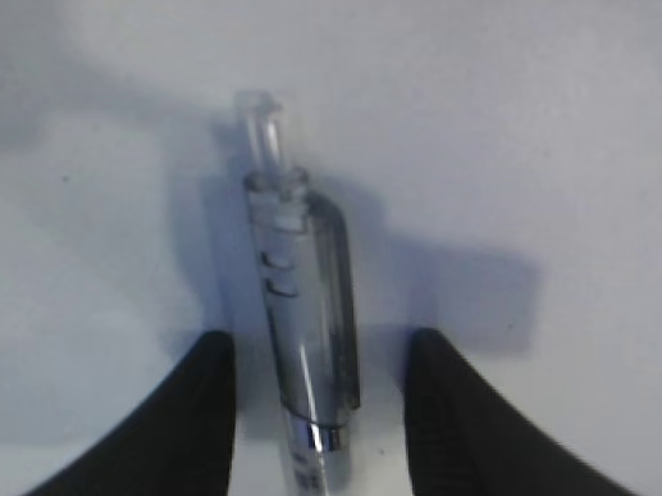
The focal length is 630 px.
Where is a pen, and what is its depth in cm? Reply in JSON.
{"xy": [298, 226], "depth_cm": 9.9}
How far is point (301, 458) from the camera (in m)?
0.116
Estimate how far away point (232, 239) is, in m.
0.108
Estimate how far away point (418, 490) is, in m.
0.109
